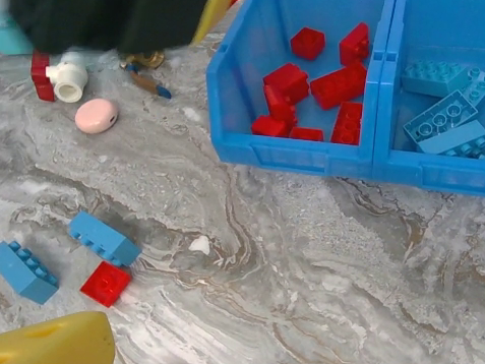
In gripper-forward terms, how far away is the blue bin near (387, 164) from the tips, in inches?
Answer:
9.5 in
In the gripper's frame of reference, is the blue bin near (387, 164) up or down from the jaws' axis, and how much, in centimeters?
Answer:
down by 6.3 cm
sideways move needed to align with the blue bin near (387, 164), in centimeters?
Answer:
right by 7.3 cm
